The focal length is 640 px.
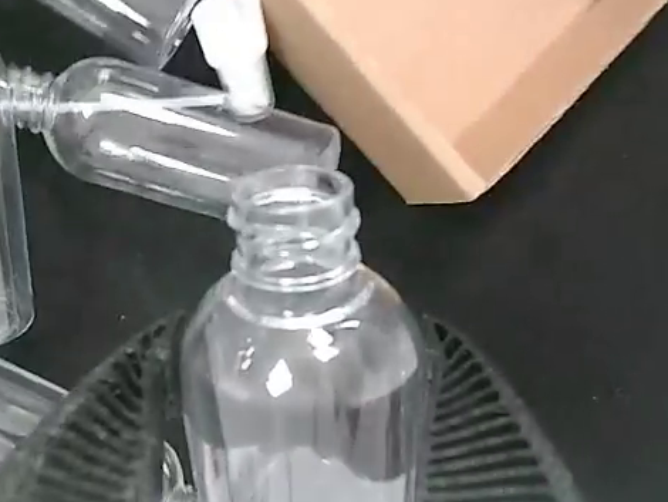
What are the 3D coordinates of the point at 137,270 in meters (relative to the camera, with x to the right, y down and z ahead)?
(-0.073, 0.007, 0.233)

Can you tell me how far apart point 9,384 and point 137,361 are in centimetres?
12.2

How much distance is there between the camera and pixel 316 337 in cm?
11.0

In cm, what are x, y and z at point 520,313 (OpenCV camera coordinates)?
(7.9, 2.7, 28.2)

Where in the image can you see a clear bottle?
(302, 387)

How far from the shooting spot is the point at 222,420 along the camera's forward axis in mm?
111

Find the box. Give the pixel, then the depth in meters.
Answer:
(444, 33), 0.266 meters

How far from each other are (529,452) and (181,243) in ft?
0.555

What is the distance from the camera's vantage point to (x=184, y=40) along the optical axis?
0.235 meters

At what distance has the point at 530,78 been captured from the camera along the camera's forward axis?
26.5 centimetres

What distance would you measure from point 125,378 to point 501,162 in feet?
0.504

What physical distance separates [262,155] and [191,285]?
6.0cm

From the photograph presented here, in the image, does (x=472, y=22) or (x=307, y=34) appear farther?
(x=472, y=22)

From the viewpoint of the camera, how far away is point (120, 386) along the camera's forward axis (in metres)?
0.108

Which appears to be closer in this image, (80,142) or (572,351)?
(80,142)

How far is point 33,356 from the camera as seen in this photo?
0.730ft

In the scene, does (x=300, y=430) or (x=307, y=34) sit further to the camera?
(x=307, y=34)

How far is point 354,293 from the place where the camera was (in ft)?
0.373

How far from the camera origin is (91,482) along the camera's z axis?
8.8 cm
